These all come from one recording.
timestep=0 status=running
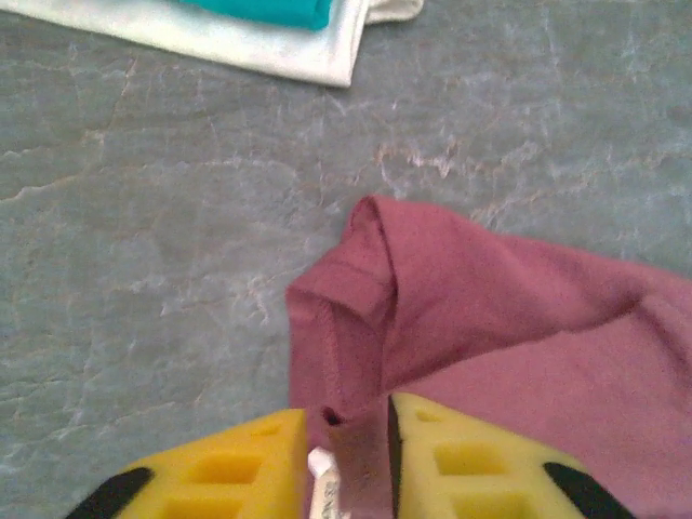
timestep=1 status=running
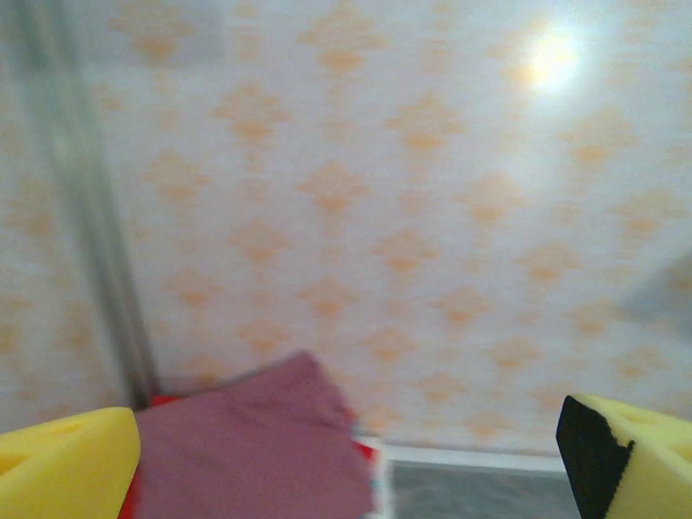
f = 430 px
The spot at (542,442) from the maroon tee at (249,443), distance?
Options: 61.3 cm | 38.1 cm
38.1 cm
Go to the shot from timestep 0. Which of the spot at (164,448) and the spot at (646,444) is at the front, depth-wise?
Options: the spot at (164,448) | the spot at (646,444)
the spot at (646,444)
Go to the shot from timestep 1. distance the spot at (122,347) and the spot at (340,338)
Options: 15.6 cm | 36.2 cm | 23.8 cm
23.8 cm
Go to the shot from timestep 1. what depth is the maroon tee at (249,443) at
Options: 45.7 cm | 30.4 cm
45.7 cm
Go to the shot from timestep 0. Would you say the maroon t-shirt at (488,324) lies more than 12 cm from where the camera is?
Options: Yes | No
Yes
